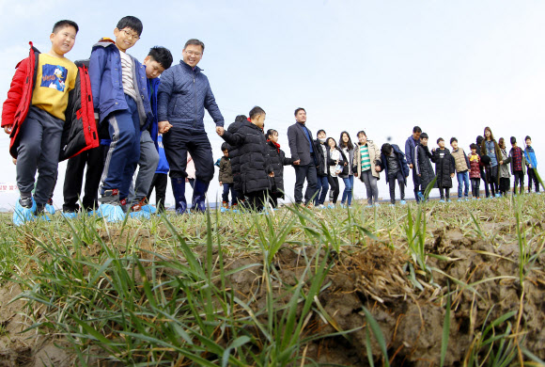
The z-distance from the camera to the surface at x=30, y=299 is 2.7 m.
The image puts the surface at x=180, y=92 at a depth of 5.2 m.
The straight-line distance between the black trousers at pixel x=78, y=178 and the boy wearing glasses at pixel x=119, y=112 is 0.7 m.
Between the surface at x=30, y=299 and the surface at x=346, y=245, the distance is 1.5 m.
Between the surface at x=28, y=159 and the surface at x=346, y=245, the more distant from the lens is the surface at x=28, y=159.
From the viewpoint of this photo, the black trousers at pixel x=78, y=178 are 4.5 m away.
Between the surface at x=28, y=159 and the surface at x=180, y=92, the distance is 1.6 m.
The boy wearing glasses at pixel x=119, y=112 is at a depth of 4.1 m.
